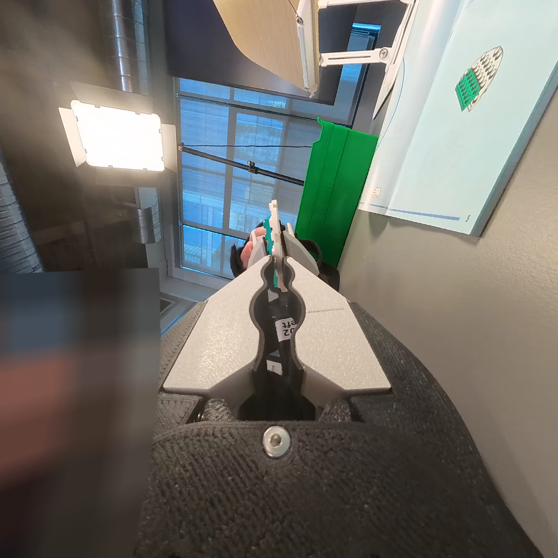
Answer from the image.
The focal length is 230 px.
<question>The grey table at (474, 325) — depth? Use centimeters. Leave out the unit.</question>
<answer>7.4</answer>
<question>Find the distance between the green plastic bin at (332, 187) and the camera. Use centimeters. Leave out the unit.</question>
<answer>42.0</answer>
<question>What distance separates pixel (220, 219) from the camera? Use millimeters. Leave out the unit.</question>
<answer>3285</answer>
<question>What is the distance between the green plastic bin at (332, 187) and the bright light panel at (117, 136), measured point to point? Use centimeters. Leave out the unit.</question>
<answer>92.9</answer>
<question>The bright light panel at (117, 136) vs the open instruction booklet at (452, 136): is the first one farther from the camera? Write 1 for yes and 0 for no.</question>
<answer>1</answer>
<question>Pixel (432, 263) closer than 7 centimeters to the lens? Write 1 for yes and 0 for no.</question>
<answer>0</answer>
